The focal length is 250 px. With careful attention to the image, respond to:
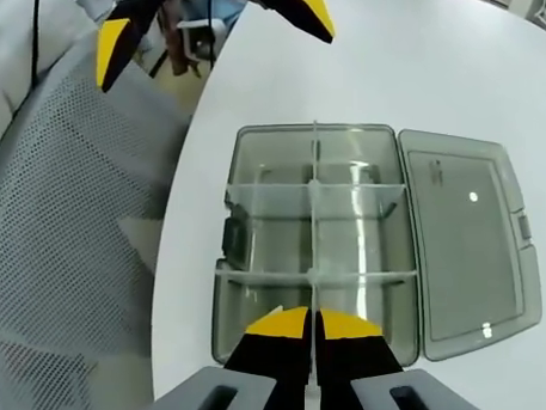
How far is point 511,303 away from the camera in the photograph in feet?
0.37

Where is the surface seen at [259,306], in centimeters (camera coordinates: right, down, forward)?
(-1.1, 7.3, 17.3)

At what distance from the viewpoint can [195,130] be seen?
257mm

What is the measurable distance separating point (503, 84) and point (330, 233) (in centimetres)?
35.1

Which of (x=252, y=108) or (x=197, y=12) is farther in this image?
(x=197, y=12)

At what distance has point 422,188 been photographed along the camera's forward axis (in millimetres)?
159

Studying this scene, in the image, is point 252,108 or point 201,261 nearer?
point 201,261

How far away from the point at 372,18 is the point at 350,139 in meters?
0.32

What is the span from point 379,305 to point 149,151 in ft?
0.83

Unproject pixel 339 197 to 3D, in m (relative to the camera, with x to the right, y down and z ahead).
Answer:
(0.043, -0.005, 0.159)

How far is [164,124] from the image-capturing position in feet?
0.81

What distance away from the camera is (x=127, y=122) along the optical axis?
21.4cm

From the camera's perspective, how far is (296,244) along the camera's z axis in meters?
0.19

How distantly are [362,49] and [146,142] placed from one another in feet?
0.95

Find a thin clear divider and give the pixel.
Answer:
[313, 305]

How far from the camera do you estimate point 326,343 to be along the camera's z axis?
0.08 m

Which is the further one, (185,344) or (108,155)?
(108,155)

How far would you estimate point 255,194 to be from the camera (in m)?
0.16
